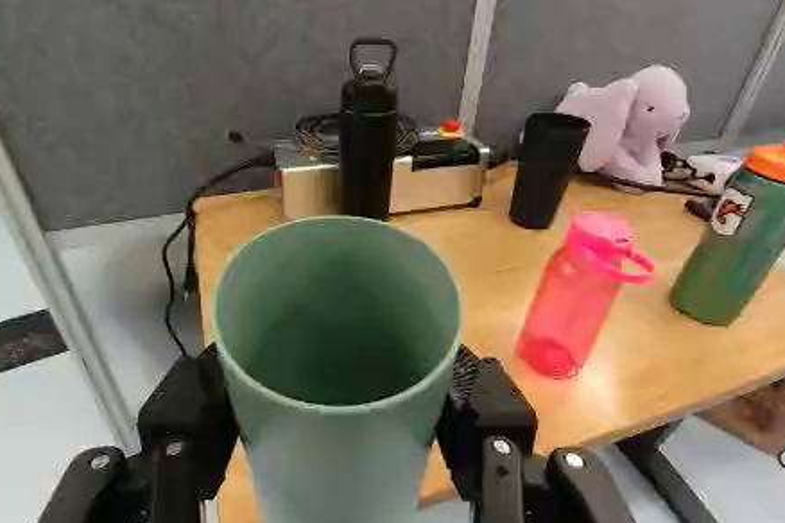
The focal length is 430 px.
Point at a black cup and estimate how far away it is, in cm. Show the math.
Location: (549, 167)
Edge pixels: (526, 227), (561, 112)
Apparent span = √((561 − 526)² + (227 − 112)²) = 120 px
Actual span ≈ 18.2 cm
Distance from the camera = focal length × actual span / apparent span = 430 × 18.2 / 120 = 65.2 cm
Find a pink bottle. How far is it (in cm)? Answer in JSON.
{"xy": [579, 303], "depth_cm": 39.4}
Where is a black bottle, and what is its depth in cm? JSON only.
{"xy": [370, 145], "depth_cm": 53.8}
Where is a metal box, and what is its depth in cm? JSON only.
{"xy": [436, 178], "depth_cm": 70.4}
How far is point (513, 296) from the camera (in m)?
0.562
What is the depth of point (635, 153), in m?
0.809
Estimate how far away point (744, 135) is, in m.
1.210
